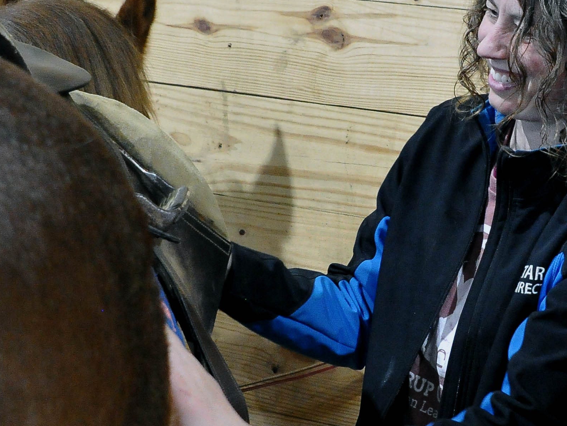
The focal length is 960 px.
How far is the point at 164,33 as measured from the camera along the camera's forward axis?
1.67m

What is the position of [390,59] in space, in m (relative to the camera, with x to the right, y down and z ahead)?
(0.17, -0.24, 1.49)

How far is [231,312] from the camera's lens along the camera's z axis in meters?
1.24

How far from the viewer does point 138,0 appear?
1.39 m

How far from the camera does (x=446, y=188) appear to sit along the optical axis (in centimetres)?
116

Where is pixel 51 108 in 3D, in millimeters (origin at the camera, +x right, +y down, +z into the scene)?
(-137, -61, 593)

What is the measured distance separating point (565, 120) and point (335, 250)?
22.7 inches

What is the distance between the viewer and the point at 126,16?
1.38 meters

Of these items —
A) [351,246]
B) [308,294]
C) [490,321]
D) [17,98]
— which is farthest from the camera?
[351,246]

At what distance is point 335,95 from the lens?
154 cm

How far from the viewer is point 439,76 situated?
4.82 feet

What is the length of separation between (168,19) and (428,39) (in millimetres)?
463

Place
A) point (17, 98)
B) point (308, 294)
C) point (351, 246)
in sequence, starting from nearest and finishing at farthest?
point (17, 98)
point (308, 294)
point (351, 246)

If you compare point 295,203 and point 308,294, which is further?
point 295,203

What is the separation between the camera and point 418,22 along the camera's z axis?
1.47 meters

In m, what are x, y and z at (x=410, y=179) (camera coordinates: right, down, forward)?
(0.16, -0.04, 1.24)

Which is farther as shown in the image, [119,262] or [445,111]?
[445,111]

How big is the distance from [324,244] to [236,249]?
1.24 ft

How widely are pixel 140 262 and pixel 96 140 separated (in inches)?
3.2

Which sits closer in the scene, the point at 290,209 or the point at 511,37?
the point at 511,37

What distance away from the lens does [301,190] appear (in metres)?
1.58

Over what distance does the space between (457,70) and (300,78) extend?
0.84ft

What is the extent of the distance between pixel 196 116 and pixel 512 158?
2.34ft
